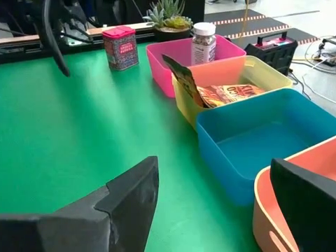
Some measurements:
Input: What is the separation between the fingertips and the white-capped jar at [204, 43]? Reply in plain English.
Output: Looks like 40 centimetres.
